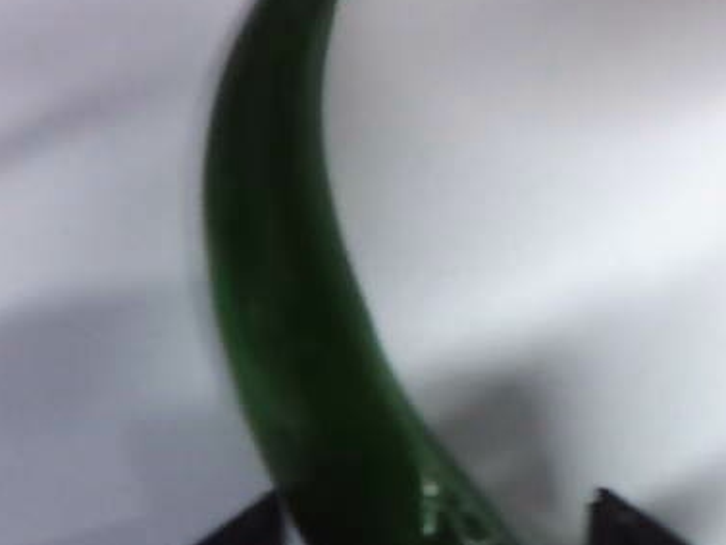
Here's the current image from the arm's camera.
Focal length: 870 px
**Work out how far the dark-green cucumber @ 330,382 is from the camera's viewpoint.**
approximately 0.113 meters

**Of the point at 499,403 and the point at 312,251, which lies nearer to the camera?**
the point at 312,251

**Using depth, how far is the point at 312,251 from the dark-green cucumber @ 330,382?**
approximately 0.018 meters

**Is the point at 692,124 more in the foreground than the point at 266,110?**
no

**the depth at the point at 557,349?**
approximately 0.144 meters

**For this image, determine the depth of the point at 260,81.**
approximately 0.130 meters

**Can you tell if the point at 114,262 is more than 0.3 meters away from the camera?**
no

